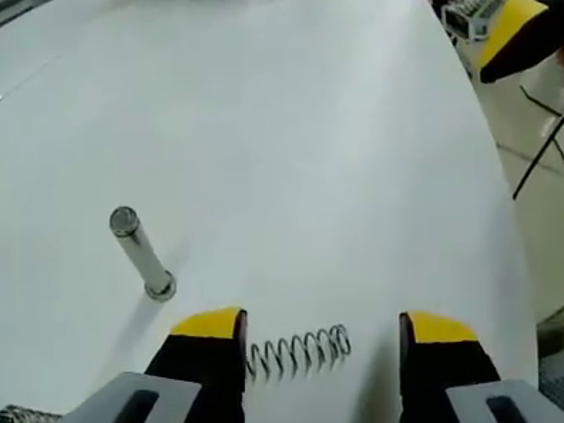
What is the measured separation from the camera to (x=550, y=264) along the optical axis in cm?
108.4

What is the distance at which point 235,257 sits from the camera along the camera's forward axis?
160mm

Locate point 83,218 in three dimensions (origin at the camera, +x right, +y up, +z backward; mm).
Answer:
(-127, -8, -162)

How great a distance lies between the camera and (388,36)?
17.02 inches

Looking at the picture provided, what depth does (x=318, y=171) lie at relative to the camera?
0.205m

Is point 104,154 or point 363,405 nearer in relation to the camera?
point 363,405

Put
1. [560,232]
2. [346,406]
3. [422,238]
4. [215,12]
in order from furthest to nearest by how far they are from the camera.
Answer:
[560,232] → [215,12] → [422,238] → [346,406]

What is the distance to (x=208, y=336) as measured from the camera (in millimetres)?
87

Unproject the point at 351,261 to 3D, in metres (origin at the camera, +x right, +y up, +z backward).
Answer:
(0.038, -0.028, -0.163)

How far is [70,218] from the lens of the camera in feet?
0.526

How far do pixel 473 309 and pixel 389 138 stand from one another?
15.5cm

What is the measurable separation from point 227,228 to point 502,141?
7.441 feet

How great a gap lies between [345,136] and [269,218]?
10.4 centimetres

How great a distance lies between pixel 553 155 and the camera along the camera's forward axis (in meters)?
1.704

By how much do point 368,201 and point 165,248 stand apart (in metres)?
0.128

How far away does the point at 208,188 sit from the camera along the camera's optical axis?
18.7 centimetres

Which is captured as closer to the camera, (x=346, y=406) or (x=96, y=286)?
(x=346, y=406)
